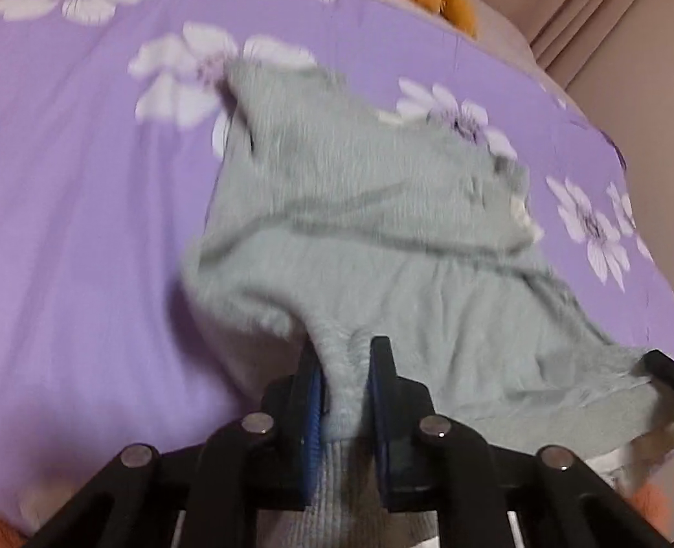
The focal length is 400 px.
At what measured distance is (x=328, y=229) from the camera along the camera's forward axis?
0.276 meters

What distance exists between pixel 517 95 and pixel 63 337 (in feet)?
2.720

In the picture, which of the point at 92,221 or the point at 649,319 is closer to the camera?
the point at 92,221

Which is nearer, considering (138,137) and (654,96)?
(138,137)

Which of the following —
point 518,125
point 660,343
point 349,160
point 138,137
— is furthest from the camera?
point 518,125

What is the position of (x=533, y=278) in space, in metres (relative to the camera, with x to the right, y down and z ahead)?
(0.197, 0.006, 0.365)

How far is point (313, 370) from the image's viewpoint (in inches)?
4.16

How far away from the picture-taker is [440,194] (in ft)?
1.123

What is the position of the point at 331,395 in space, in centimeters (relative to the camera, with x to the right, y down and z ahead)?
(-0.2, 3.3, 10.4)

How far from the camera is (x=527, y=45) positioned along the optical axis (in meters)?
1.194

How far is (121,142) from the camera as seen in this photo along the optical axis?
0.234 metres

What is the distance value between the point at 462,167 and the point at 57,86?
422 millimetres

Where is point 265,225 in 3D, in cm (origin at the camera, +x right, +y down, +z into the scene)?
(-4.6, -3.1, 24.8)

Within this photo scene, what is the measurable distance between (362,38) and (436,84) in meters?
0.148

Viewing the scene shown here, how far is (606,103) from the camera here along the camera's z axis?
4.293 feet

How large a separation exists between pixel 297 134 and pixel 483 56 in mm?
600

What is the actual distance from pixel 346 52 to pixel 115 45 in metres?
0.330

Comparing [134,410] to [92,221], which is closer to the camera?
[134,410]

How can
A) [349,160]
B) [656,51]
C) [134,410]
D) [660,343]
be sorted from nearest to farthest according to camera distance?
[134,410], [349,160], [660,343], [656,51]

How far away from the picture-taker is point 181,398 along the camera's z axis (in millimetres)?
168

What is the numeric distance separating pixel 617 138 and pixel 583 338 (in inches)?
56.47

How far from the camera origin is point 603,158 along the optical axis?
2.652 ft

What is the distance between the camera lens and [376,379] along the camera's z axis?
103 mm
